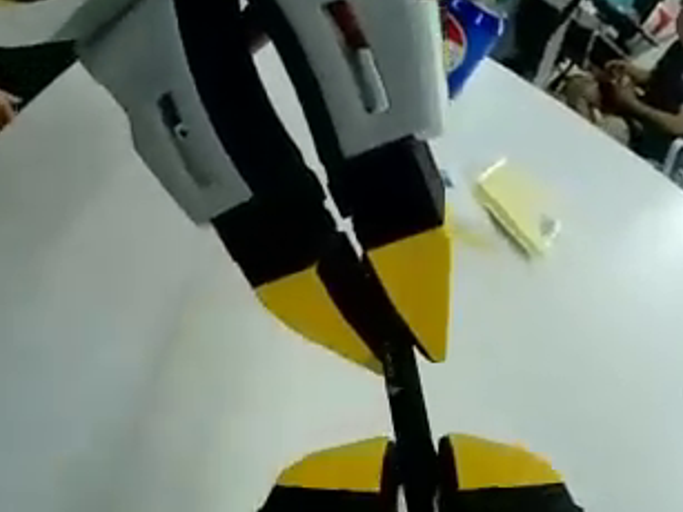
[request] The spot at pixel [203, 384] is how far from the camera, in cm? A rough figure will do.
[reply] 20
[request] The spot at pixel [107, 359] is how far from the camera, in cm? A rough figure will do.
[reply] 19
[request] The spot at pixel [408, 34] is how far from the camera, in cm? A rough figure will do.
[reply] 9
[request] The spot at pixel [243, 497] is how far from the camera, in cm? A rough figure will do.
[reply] 18
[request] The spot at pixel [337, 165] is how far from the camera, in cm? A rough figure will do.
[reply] 10
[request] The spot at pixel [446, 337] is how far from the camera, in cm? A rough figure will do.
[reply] 12
